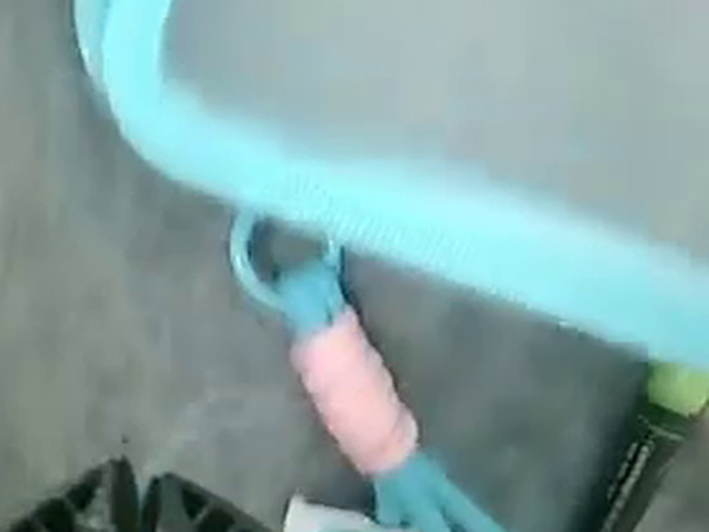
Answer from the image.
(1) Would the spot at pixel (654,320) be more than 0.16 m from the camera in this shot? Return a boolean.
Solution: True
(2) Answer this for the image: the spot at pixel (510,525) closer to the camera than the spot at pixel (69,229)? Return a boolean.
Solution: False
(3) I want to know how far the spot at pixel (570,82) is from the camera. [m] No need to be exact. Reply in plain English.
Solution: The distance between the camera and the spot at pixel (570,82) comes out to 0.21 m.
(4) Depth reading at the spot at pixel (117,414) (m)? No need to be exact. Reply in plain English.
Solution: From the viewpoint of this photo, the spot at pixel (117,414) is 0.21 m away.
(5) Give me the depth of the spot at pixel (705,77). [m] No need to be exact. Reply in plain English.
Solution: The spot at pixel (705,77) lies at roughly 0.22 m from the camera.
